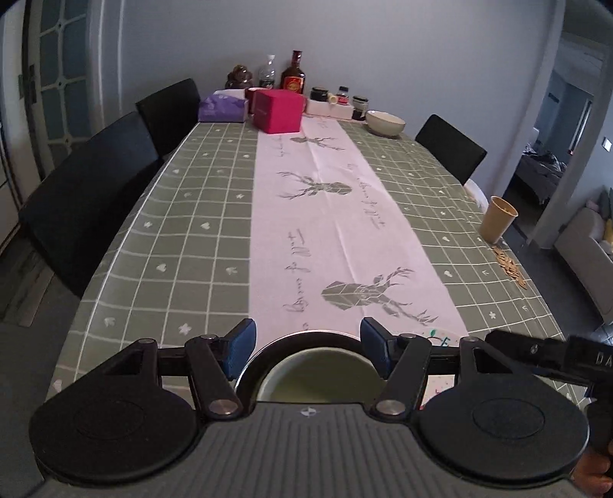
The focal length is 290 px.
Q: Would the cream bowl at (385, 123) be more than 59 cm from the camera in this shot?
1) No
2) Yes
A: 2
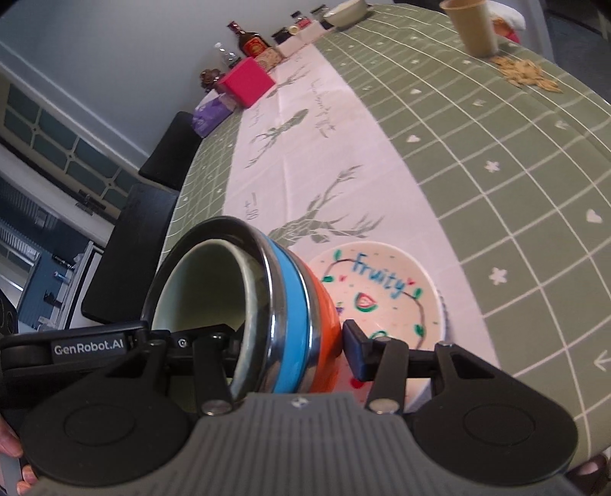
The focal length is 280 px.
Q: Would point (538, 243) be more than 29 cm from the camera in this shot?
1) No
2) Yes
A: 1
